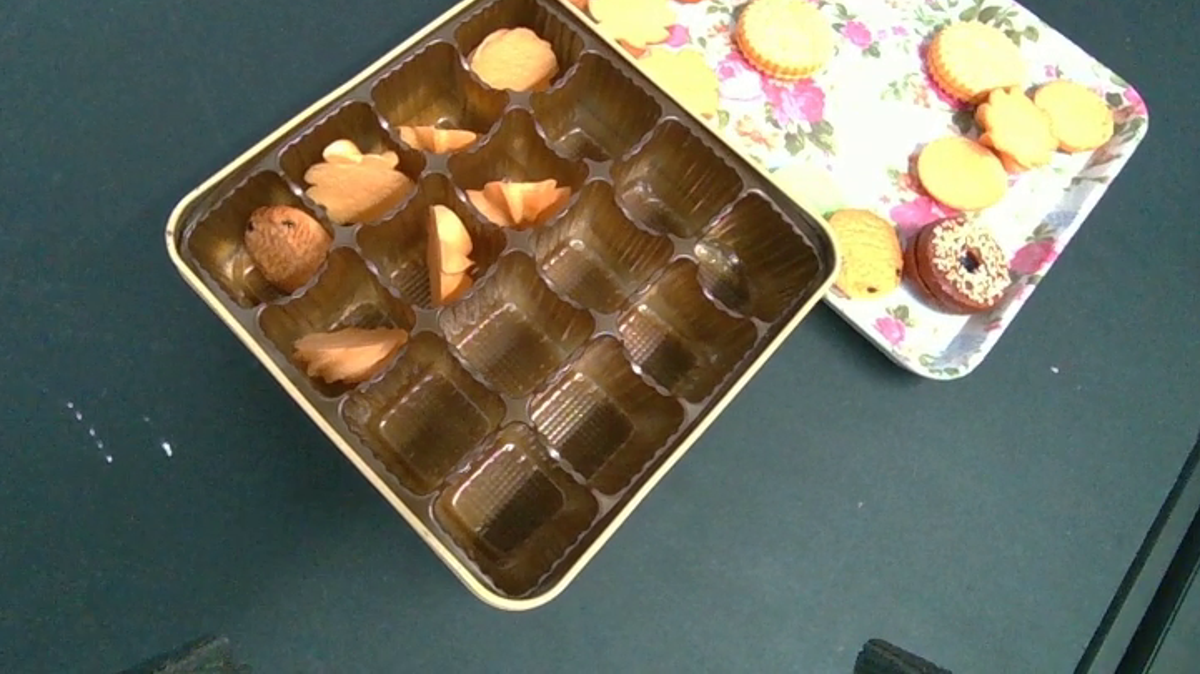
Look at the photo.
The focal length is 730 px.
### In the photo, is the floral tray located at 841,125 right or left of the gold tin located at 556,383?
right

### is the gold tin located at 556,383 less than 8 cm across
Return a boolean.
False

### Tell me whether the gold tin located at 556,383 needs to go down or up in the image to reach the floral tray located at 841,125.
up

